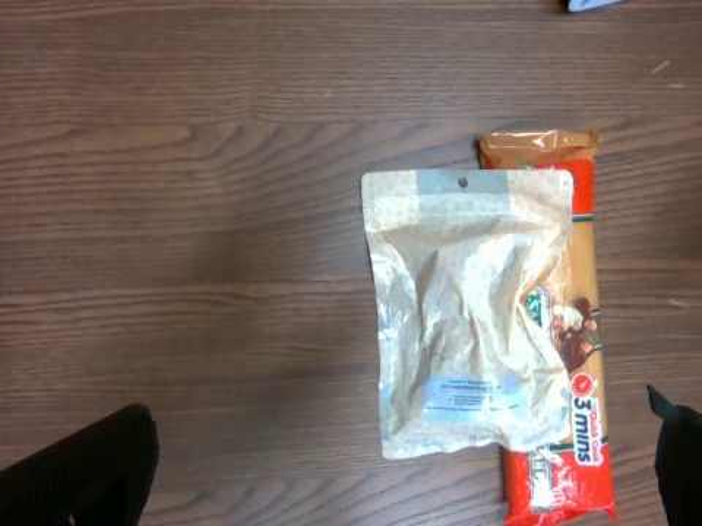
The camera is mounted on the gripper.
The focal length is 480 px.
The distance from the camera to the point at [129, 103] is 37.9 cm.
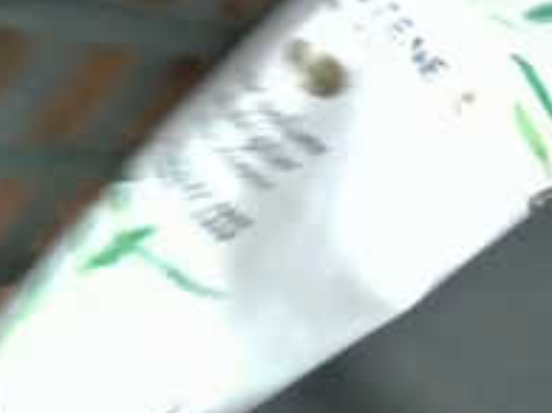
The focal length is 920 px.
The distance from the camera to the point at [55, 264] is 19.9 cm.
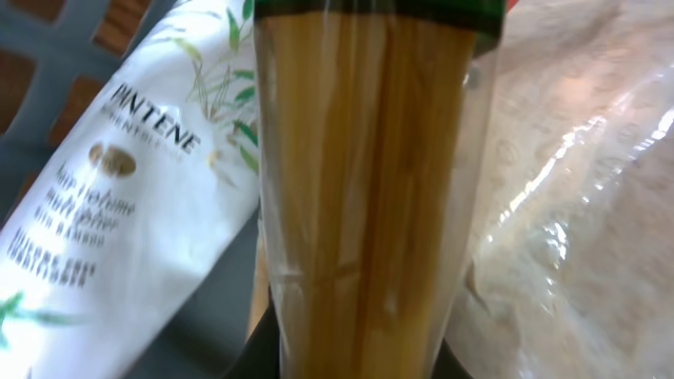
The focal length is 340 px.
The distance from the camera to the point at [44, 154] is 11.1 cm.
